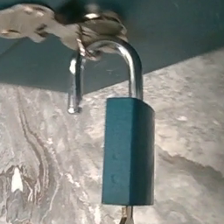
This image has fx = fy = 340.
Query: What's the depth of point 87,221 in this frame (centimetres)?
Result: The picture puts point 87,221 at a depth of 16.8 cm.
Query: What's the depth of point 22,221 in this frame (centimetres)?
Result: The picture puts point 22,221 at a depth of 23.2 cm.
Query: What's the depth of point 173,70 in this frame (centimetres)?
Result: The picture puts point 173,70 at a depth of 13.2 cm.
Query: What's the depth of the small teal-blue padlock @ 128,151 in this frame (centimetres)?
Result: The picture puts the small teal-blue padlock @ 128,151 at a depth of 7.7 cm.
Query: What's the depth of point 3,187 in this frame (centimetres)?
Result: The picture puts point 3,187 at a depth of 26.6 cm.
Query: What's the depth of point 200,195 in this frame (centimetres)?
Result: The picture puts point 200,195 at a depth of 11.6 cm.
